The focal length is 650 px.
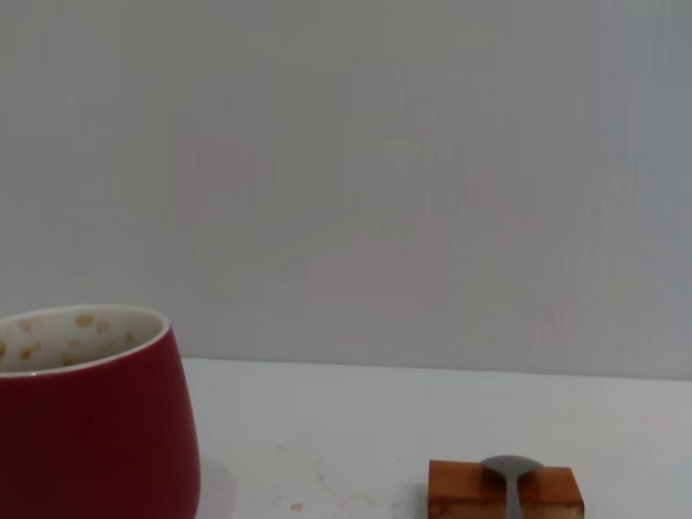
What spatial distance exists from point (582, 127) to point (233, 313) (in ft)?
0.838

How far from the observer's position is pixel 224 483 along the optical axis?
0.306 metres

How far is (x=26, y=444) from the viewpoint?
0.207m

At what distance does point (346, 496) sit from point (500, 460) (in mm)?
70

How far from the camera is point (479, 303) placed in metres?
0.428

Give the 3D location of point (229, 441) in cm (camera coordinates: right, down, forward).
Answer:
(-6.5, 9.5, 34.6)

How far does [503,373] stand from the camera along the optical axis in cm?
43.5

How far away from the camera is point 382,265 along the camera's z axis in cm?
43.0

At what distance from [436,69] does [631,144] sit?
0.123m

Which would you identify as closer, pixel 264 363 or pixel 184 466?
pixel 184 466

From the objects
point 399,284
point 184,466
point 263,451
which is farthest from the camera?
point 399,284

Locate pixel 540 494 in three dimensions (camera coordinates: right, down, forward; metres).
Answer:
(0.075, 0.094, 0.265)

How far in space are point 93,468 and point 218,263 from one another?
241 millimetres

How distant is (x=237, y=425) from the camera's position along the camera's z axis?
0.364 meters

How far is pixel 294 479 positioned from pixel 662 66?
11.86 inches

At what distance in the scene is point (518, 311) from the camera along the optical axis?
0.426m

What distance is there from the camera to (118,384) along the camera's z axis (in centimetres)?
21.6

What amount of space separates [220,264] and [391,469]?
0.195m

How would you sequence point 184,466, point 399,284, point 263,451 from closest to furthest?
1. point 184,466
2. point 263,451
3. point 399,284

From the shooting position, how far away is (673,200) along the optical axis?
1.294 ft

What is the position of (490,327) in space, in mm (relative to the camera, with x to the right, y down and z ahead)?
(90, 43, 431)

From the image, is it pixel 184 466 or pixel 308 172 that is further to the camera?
pixel 308 172

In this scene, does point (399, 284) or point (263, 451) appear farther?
point (399, 284)
